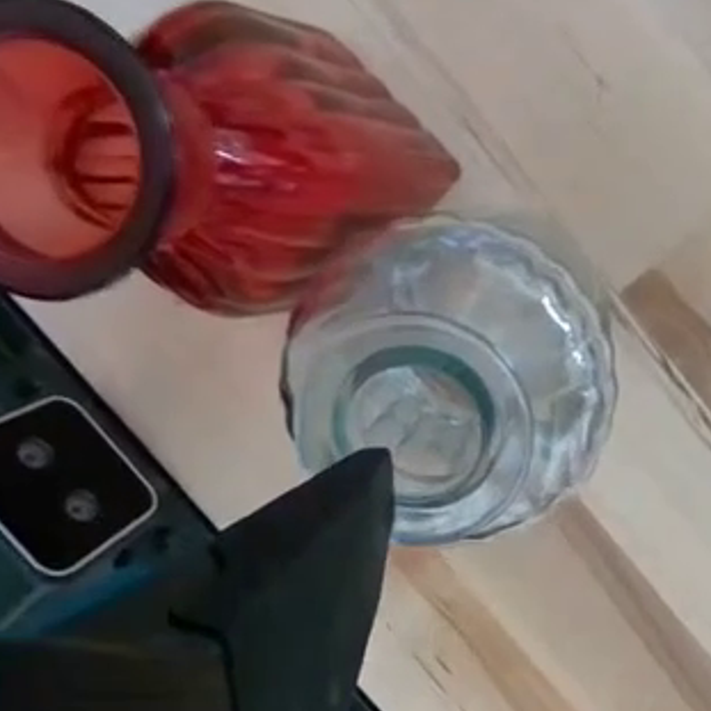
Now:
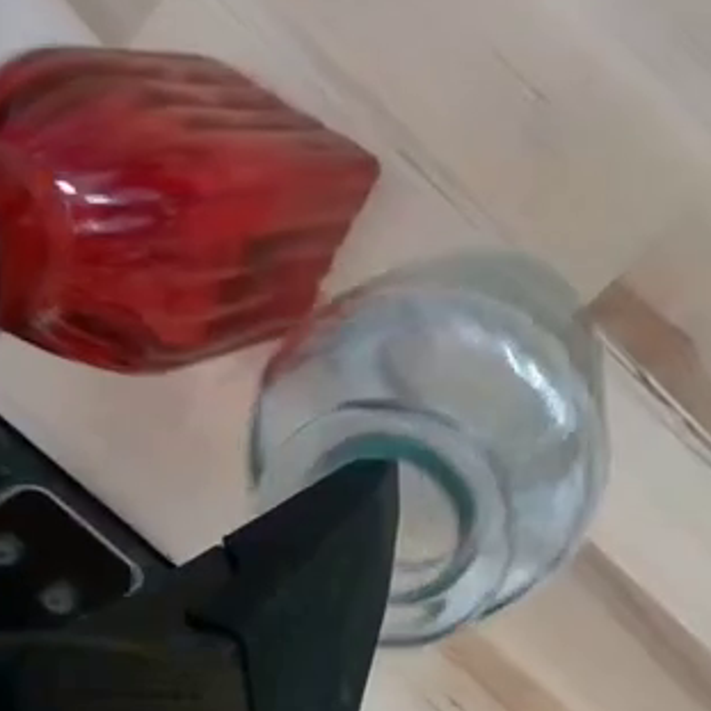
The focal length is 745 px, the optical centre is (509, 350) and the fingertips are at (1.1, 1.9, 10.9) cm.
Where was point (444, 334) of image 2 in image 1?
[490, 267]
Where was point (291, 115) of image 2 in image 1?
[394, 107]
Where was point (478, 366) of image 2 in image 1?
[518, 302]
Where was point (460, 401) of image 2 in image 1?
[497, 327]
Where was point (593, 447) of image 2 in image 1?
[604, 404]
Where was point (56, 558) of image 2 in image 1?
[81, 471]
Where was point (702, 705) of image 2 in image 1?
[682, 692]
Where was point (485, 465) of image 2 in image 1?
[512, 385]
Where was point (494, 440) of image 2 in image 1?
[522, 370]
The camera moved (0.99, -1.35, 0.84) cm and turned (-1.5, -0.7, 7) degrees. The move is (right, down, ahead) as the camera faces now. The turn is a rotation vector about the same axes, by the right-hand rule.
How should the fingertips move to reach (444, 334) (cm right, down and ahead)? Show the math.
In image 1: (490, 267)
Lens distortion: small
Corrected for the turn = (490, 267) rotated by (1.5, 0.7, -7) degrees = (488, 250)
Parallax in y = 250 - 334 = -84 px
Pixels from centre = 250 - 350 = -100 px
Depth = (focal length * move down - pixels from centre * move ahead) / parallax = (745 * (-1.35) - (-100) * 0.84) / (-84) = (-1005.75 - (-84)) / (-84) = -921.75 / (-84) = 11.0 cm
Right of the camera = (x - centre x) * depth / focal length = (444 - 509) * 11.0 / 745 = -1.0 cm
Down from the camera = (y - centre y) * depth / focal length = (334 - 350) * 11.0 / 745 = -0.2 cm
Offset = (right, down, depth) - fingertips = (-1.0, -0.2, 11.0) - (1.1, 1.9, 10.9) = (-2.1, -2.1, 0.1) cm
If I closed now, would that point be between the fingertips? no
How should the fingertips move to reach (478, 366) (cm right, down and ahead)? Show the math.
In image 1: (518, 302)
Lens distortion: small
Corrected for the turn = (518, 302) rotated by (1.5, 0.7, -7) degrees = (520, 281)
Parallax in y = 281 - 366 = -85 px
Pixels from centre = 281 - 350 = -69 px
Depth = (focal length * move down - pixels from centre * move ahead) / parallax = (745 * (-1.35) - (-69) * 0.84) / (-85) = (-1005.75 - (-57.96)) / (-85) = -947.79 / (-85) = 11.2 cm
Right of the camera = (x - centre x) * depth / focal length = (478 - 509) * 11.2 / 745 = -0.5 cm
Down from the camera = (y - centre y) * depth / focal length = (366 - 350) * 11.2 / 745 = 0.2 cm
Offset = (right, down, depth) - fingertips = (-0.5, 0.2, 11.2) - (1.1, 1.9, 10.9) = (-1.6, -1.7, 0.3) cm
If I closed now, would that point be between the fingertips? maybe
